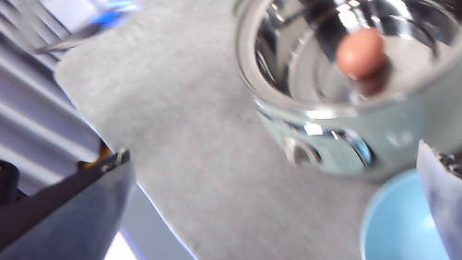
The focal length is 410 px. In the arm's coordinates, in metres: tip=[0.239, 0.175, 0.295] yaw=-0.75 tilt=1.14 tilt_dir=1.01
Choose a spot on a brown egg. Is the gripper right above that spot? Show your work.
Brown egg: at (361, 55)
Where the gripper would land: below the picture
Error right in the picture ≈ 0.014 m
Error up in the picture ≈ 0.223 m
Picture right, in the arm's axes = (cos(yaw), sin(yaw)) = (cos(-0.75), sin(-0.75)) = (0.732, -0.682)
Picture up, in the arm's axes = (-sin(yaw), cos(yaw)) = (0.682, 0.732)
Move = error right × picture right + error up × picture up = 0.014 × (0.732, -0.682) + 0.223 × (0.682, 0.732) = (0.162, 0.154) m
Goal = tip + move = (0.239, 0.175) + (0.162, 0.154) = (0.401, 0.329) m
Length of the move = √(0.162² + 0.154²) = 0.224 m
Lined up (within 0.02 m)? 0.224 ≥ 0.02, so no
